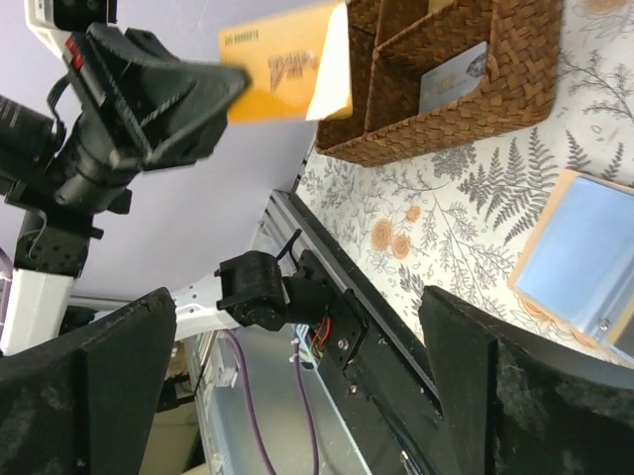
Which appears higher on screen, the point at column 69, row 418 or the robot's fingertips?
the robot's fingertips

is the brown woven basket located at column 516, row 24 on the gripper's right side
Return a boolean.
true

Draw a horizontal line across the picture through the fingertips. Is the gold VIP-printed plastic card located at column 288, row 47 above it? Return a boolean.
true

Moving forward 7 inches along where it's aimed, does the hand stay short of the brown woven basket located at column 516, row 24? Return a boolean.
true

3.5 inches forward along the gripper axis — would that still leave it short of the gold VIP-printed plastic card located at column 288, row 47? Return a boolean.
true

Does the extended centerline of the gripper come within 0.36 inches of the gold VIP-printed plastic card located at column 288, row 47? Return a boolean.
false

